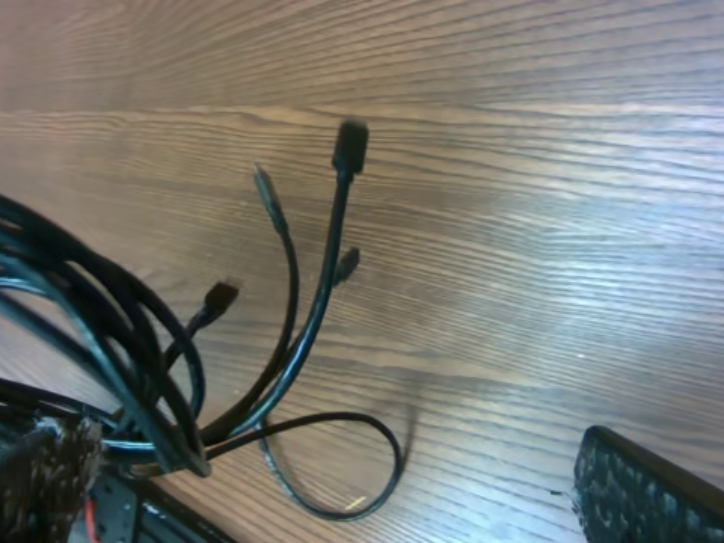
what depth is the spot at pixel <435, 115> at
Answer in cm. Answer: 33.2 cm.
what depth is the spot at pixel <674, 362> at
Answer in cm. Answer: 25.8 cm.
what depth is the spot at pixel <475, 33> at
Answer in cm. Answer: 32.0 cm.
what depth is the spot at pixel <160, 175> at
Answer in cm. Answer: 48.8 cm.
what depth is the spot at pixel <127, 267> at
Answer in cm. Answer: 51.1 cm.
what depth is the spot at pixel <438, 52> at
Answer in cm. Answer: 33.4 cm.
